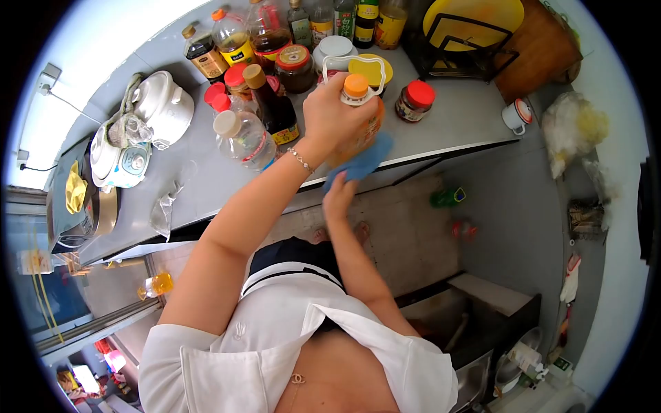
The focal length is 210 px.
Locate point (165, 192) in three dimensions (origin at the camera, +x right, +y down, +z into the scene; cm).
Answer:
(-53.8, -6.0, 52.6)

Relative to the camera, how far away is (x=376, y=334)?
0.188 metres

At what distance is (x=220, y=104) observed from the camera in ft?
1.038

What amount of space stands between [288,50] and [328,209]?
1.340 ft

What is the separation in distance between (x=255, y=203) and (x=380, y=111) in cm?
21.7

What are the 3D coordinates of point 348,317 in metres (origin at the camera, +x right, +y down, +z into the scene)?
(0.018, 0.115, 0.208)

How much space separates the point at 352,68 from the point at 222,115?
31.1cm

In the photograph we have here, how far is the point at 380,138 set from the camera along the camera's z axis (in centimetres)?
42.9

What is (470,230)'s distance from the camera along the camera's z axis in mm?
1018

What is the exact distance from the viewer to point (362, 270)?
0.386 m

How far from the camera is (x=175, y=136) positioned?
0.497 metres

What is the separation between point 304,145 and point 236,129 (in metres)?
0.111

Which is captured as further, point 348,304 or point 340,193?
point 340,193

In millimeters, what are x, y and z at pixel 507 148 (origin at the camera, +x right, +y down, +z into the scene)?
(758, -271, 653)

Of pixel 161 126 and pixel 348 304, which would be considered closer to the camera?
pixel 348 304

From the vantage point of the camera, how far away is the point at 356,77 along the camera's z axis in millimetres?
221

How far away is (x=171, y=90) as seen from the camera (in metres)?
0.382

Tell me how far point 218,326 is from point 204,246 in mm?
102

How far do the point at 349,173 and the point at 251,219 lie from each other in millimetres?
218

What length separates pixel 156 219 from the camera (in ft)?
1.712
